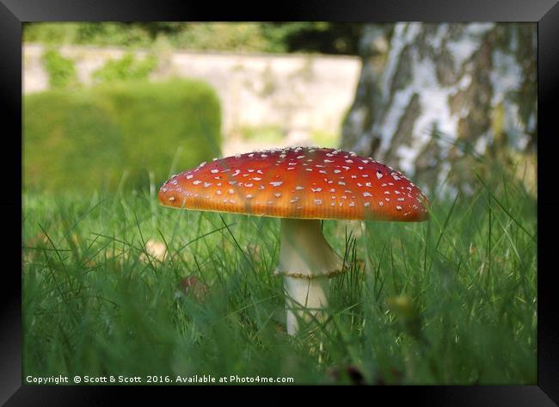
depth at the tree trunk at pixel (445, 100): 190 cm.
the tree trunk at pixel (445, 100) width: 45 cm.
